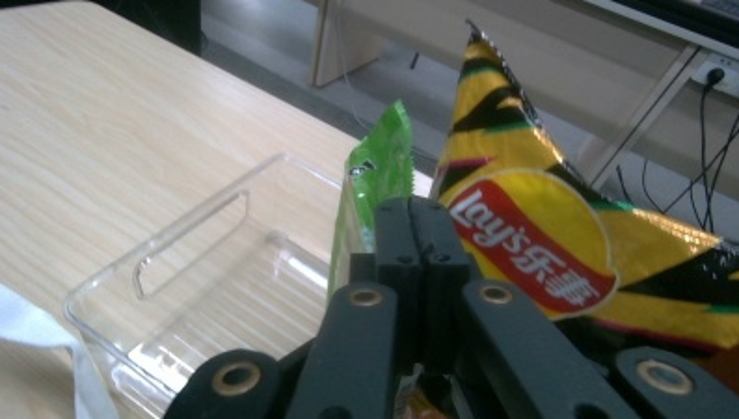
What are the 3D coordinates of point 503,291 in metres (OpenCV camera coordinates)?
(0.024, 0.014, 0.071)

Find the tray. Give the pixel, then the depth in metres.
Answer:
(190, 289), 0.275 metres

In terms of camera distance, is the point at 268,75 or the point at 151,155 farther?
the point at 268,75

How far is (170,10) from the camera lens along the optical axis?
128.6 centimetres

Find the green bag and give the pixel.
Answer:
(376, 181)

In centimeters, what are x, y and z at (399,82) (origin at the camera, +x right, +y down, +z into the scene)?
(15.0, -63.7, 202.9)

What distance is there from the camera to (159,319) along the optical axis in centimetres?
25.6

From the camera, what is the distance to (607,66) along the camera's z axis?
1244mm

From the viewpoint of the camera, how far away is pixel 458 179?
15.4 cm

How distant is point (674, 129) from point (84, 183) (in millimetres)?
1498

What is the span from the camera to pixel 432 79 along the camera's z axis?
7.085 ft

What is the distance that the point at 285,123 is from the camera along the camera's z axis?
0.441 metres

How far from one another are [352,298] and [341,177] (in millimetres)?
331

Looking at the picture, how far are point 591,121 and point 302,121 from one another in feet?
4.089

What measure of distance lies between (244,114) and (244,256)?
0.195m

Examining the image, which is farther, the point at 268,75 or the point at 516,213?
the point at 268,75

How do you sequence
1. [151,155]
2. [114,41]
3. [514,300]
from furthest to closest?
1. [114,41]
2. [151,155]
3. [514,300]

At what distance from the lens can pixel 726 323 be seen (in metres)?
0.107

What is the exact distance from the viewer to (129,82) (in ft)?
1.410
